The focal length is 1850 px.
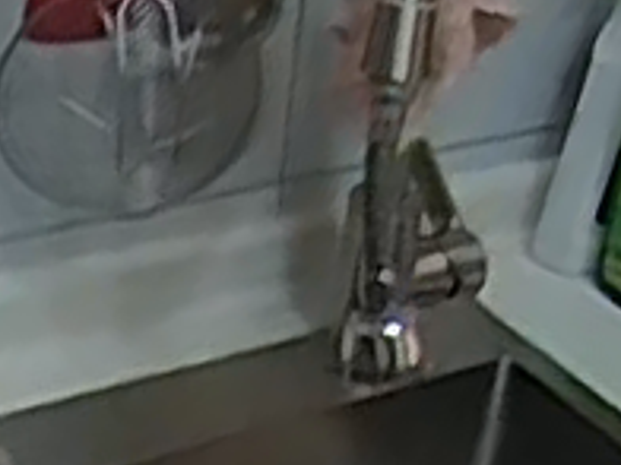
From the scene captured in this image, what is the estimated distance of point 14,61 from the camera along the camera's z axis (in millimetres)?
1049

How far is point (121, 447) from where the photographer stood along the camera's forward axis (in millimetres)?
1182

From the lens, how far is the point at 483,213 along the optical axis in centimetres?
137.6

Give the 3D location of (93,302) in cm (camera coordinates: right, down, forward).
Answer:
(-13.5, 4.3, 114.4)

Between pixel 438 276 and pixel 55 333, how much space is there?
0.24 meters

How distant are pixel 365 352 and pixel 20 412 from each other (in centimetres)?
34.2

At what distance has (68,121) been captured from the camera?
3.393ft

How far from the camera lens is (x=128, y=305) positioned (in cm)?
115.3

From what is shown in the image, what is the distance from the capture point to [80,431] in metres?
1.16

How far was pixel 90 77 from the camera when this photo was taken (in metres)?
1.01

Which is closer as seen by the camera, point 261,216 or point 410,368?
point 410,368

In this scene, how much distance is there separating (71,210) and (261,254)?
0.16m

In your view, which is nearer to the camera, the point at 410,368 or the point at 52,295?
the point at 410,368

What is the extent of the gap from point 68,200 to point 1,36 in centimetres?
12.4

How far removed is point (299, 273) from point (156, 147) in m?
0.23

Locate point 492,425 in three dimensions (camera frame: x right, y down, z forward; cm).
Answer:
(11.6, 12.4, 118.9)

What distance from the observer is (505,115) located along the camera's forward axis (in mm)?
1332

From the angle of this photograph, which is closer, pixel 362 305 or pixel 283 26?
pixel 362 305

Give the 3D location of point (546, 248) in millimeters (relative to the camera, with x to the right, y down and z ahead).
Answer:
(171, 12, 1356)

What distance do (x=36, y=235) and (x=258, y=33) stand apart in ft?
0.58

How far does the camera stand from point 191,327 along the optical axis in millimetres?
1186
